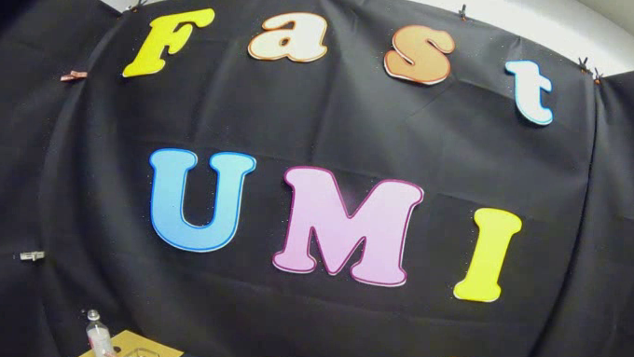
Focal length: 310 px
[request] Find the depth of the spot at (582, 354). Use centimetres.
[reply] Roughly 55.1 centimetres from the viewpoint.
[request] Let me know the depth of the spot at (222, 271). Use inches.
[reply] Estimated at 31.4 inches.
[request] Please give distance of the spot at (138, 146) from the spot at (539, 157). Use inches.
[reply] My estimate is 49.7 inches.
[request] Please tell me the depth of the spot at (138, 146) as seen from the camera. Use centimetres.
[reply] Estimated at 86.4 centimetres.
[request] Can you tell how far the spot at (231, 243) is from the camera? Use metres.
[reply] Depth: 0.808 metres.
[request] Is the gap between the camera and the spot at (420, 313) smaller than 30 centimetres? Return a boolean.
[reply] false
